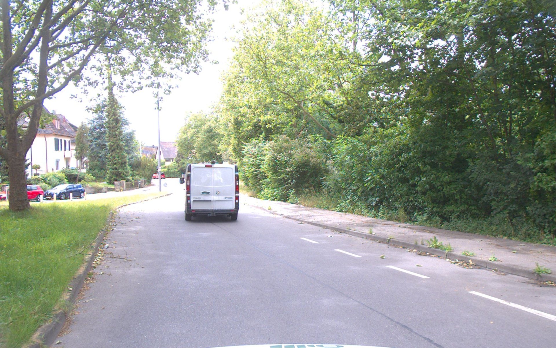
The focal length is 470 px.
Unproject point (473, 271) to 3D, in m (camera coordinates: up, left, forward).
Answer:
(-1.57, -3.13, 7.67)

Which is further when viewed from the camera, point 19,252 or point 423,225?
point 423,225

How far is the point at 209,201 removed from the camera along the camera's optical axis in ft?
50.5

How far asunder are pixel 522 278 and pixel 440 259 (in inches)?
69.7

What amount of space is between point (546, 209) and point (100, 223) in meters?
11.2

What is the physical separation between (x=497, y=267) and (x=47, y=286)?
683cm

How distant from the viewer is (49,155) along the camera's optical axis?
62817 mm

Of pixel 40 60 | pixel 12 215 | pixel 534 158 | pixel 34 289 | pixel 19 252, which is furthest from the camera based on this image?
pixel 40 60

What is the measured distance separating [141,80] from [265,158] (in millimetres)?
9913

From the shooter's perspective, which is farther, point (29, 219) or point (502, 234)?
point (29, 219)

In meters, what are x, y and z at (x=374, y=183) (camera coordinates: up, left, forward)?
(-0.42, -3.28, 16.59)

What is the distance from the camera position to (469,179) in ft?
41.6

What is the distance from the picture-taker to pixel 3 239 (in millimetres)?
9036

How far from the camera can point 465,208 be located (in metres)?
12.7

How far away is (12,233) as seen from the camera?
389 inches

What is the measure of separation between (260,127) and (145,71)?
1808 cm

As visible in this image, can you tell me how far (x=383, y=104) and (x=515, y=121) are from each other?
863 cm

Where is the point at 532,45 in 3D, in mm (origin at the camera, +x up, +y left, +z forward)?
(2385, -4985, 9341)

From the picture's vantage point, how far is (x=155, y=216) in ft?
59.3

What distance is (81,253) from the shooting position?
7.90 meters

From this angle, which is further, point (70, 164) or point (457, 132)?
point (70, 164)

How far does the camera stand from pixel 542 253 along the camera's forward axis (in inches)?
329

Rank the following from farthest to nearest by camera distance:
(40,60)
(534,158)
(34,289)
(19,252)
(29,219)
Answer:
1. (40,60)
2. (29,219)
3. (534,158)
4. (19,252)
5. (34,289)
